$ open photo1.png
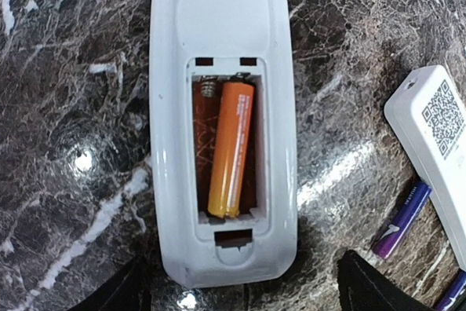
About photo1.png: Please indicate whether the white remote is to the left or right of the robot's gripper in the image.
right
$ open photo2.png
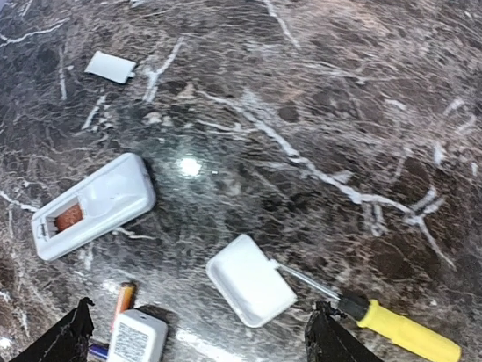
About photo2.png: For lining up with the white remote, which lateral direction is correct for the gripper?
left
